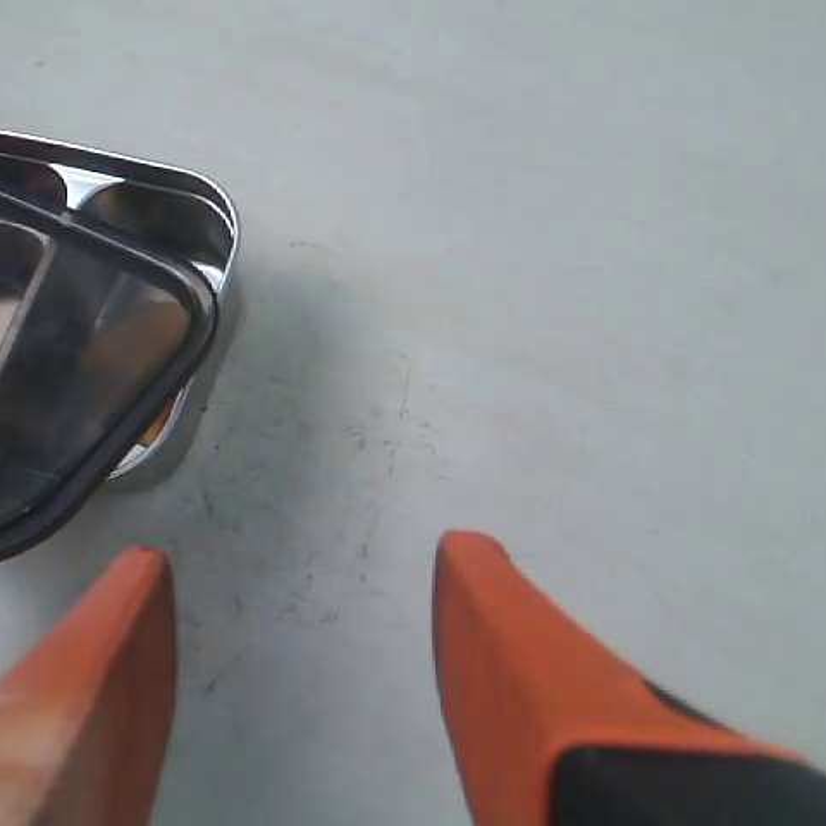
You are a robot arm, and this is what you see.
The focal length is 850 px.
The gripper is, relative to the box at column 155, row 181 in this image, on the right.
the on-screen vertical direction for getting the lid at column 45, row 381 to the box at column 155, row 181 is up
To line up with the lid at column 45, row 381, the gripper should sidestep left.
